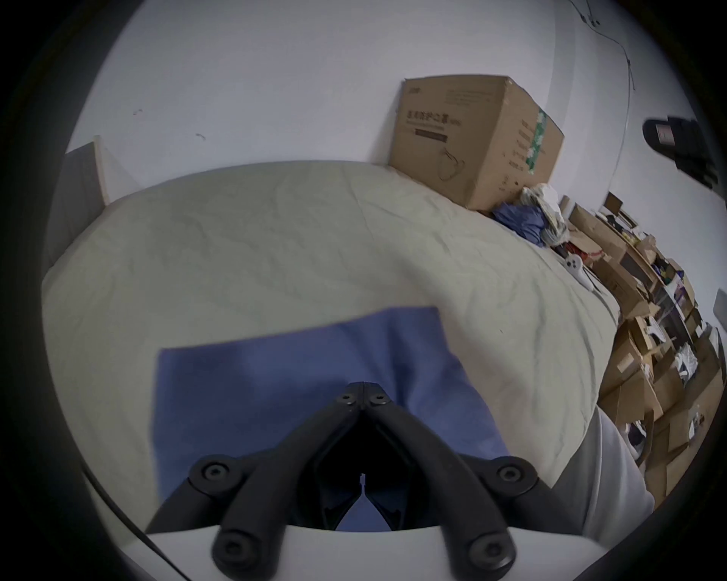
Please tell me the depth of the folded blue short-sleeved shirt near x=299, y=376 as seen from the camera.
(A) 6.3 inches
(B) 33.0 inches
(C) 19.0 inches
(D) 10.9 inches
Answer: (A)
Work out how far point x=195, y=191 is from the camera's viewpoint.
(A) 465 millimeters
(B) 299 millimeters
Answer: (A)
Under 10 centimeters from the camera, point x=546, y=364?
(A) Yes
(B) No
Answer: (B)
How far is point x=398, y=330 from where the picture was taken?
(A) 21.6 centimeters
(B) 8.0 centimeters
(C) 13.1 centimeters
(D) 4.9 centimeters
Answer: (A)
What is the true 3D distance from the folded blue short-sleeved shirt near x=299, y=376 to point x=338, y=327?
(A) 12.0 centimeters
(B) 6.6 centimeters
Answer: (B)
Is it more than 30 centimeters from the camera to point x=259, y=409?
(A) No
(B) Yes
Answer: (A)
